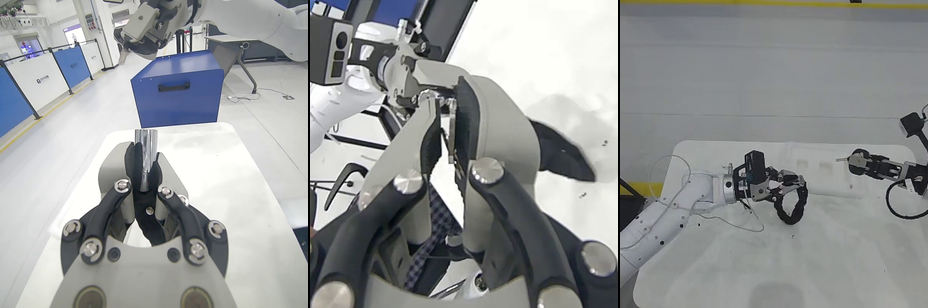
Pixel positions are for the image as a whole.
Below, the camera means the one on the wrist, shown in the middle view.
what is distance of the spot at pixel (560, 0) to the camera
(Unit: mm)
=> Somewhere near 528 mm.
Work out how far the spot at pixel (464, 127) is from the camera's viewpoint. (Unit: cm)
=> Somewhere near 11.1 cm.
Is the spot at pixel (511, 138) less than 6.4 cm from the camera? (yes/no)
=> no
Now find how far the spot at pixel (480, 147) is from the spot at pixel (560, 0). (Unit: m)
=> Looks like 0.546 m.
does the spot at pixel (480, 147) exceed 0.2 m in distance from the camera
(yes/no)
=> no
